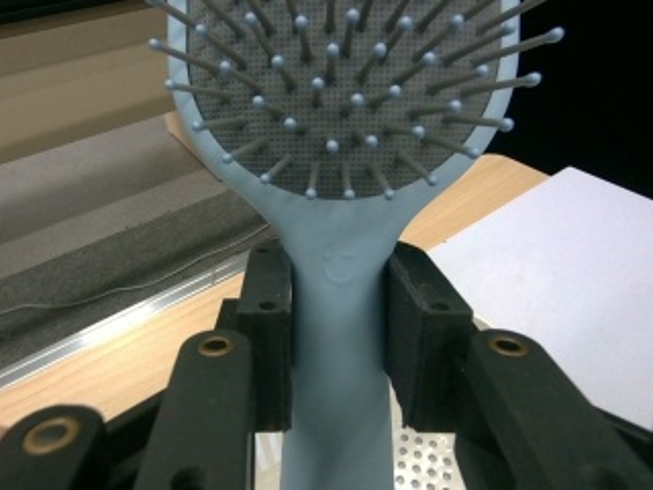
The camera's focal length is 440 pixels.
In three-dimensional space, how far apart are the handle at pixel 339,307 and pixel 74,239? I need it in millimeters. 1630 mm.
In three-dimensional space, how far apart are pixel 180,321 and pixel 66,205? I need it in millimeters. 1542 mm.
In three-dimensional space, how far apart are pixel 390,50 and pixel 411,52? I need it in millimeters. 4 mm.
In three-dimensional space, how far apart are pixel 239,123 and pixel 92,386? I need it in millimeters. 322 mm.
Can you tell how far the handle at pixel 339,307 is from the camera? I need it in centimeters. 9.4 cm.
